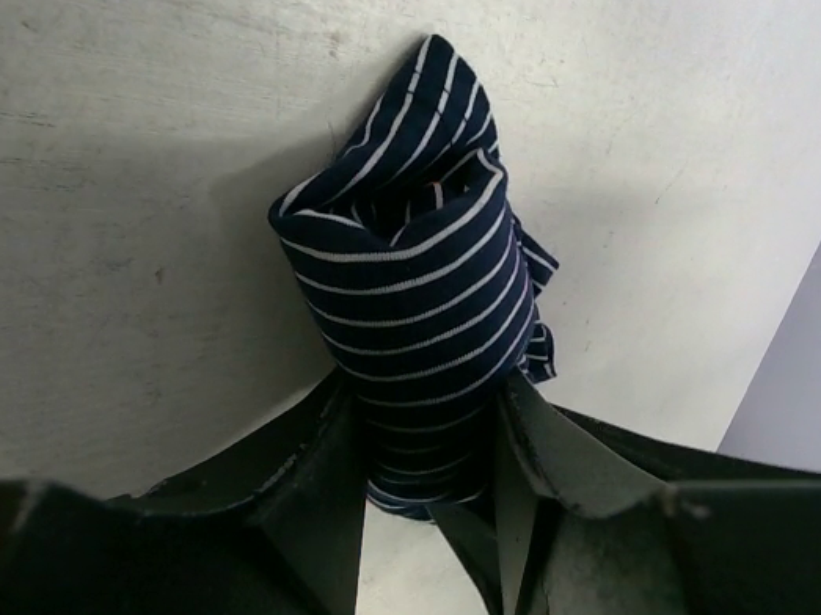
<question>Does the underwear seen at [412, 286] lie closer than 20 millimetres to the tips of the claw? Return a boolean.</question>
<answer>False</answer>
